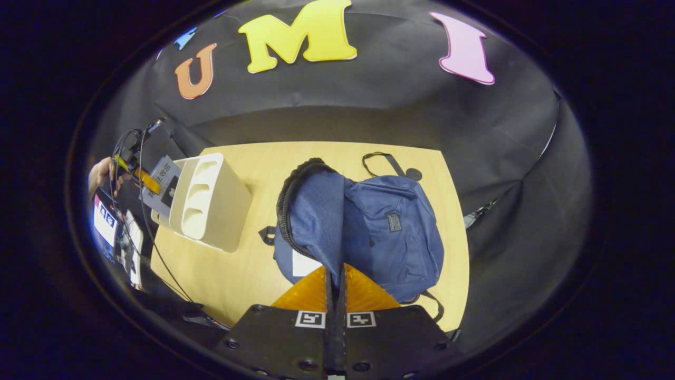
Q1. i need the depth for point (424, 186)
I need it in cm. Number only.
A1. 47.2

Q2. i need the depth for point (309, 285)
I need it in cm. Number only.
A2. 10.5

Q3. i need the depth for point (266, 220)
I need it in cm. Number only.
A3. 44.2

Q4. i need the depth for point (215, 106)
I need it in cm. Number only.
A4. 44.2

Q5. i need the depth for point (363, 297)
I need it in cm. Number only.
A5. 9.0

Q6. i need the depth for point (303, 91)
I need it in cm. Number only.
A6. 40.8

Q7. Report the point-to-point distance between point (424, 286) and point (363, 297). I need it in cm. Number only.
A7. 28.5

Q8. Camera distance of point (424, 286)? I need it in cm. Number only.
A8. 27.3

